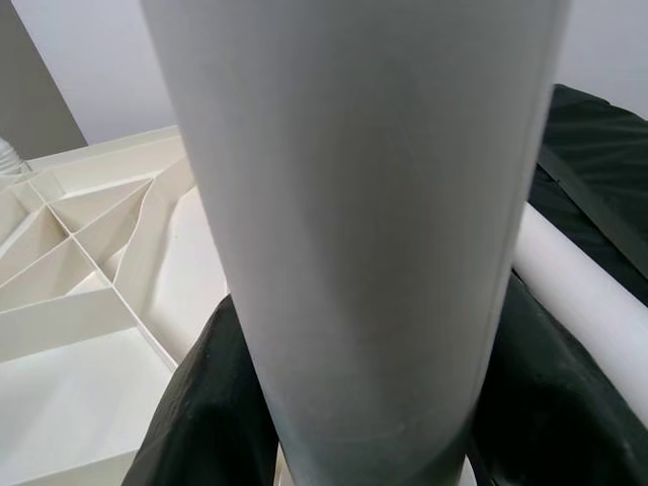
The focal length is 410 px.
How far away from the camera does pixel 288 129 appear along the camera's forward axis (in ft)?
0.141

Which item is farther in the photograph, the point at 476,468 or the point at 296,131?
the point at 476,468

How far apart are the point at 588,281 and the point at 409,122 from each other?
15.0 cm

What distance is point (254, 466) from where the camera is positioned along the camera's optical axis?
2.36 inches

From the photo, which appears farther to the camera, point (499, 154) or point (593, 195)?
point (593, 195)

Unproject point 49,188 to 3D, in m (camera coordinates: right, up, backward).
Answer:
(-0.227, 0.040, -0.334)

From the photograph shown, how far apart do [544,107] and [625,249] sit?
0.201 metres

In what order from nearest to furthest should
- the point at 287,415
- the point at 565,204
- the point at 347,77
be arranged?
1. the point at 347,77
2. the point at 287,415
3. the point at 565,204

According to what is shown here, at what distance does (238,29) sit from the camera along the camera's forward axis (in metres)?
0.039

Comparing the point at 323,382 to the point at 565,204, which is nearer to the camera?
the point at 323,382

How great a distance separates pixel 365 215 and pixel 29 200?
35.6 cm

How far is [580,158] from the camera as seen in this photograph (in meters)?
0.306

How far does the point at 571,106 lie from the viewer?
406 millimetres

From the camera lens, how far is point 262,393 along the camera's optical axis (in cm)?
6.2

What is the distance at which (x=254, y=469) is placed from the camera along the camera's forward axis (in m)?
0.060

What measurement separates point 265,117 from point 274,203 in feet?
0.033

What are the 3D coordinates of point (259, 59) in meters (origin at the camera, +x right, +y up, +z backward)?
(-0.006, 0.017, -0.040)

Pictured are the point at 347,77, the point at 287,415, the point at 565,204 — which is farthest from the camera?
the point at 565,204

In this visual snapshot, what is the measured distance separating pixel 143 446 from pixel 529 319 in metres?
0.059

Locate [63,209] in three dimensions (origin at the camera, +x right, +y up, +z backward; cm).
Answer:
(-19.9, 2.1, -30.9)

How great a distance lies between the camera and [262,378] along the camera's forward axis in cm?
6.0

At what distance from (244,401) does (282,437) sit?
1.2cm

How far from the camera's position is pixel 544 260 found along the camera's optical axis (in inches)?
6.93
